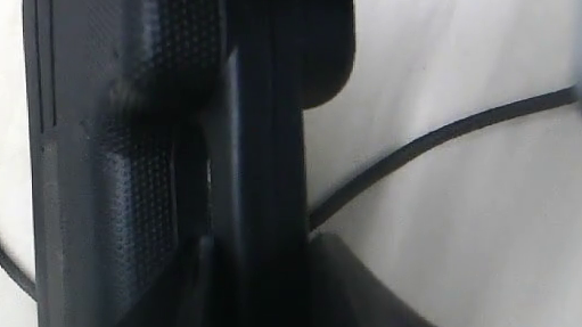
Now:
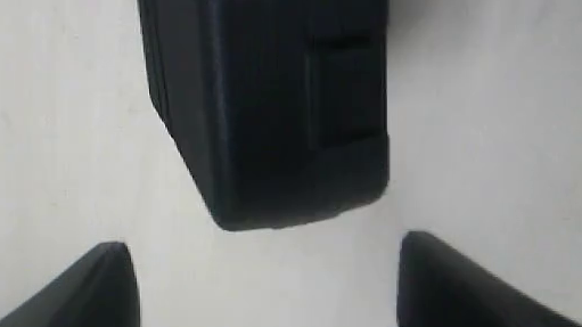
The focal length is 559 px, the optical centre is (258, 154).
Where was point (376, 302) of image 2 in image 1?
out of view
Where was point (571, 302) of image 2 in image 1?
out of view
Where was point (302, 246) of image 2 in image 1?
out of view
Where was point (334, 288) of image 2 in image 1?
out of view
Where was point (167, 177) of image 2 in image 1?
out of view
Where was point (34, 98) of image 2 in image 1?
out of view
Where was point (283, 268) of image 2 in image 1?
out of view
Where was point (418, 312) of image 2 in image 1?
on the gripper
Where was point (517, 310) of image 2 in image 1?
on the gripper
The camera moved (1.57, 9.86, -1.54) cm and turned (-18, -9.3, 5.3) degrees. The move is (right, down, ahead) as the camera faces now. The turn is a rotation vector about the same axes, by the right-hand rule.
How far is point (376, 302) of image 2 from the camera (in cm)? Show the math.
Match in image 1: out of view, so can't triangulate
Depth ≈ 37.5 cm
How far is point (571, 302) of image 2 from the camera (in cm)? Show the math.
Match in image 1: out of view, so can't triangulate
Depth ≈ 31.9 cm
